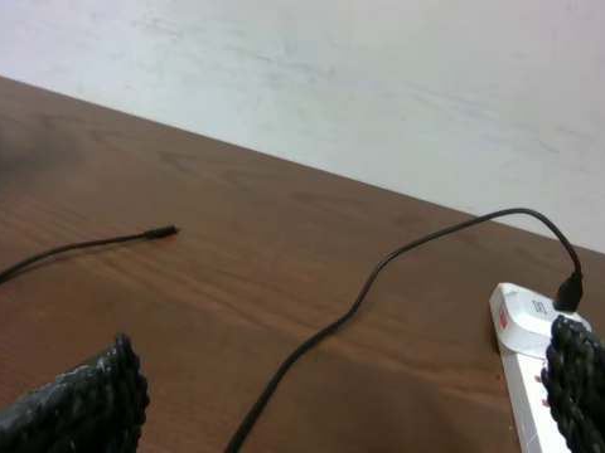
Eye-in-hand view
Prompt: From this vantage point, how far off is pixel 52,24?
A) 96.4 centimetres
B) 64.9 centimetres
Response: B

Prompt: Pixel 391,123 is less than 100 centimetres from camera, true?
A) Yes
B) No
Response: A

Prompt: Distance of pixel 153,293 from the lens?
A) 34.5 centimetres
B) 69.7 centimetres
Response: A

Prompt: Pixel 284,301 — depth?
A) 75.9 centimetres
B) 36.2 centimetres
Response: B

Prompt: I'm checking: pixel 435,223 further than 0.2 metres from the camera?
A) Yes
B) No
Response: A

